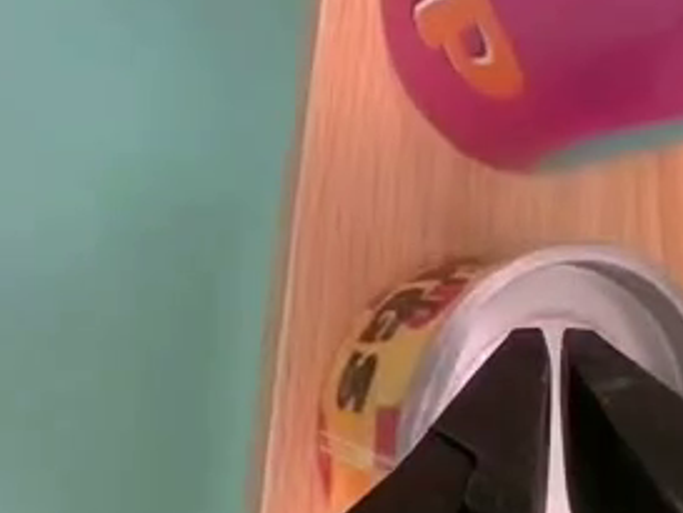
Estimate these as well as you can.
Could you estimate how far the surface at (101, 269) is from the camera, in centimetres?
27.2 cm
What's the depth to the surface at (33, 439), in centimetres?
26.3 cm
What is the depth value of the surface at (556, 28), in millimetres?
110 mm
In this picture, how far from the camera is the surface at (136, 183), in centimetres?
27.6 cm
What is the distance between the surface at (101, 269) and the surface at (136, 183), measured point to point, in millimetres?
29 mm
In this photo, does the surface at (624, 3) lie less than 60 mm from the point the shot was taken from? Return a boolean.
false
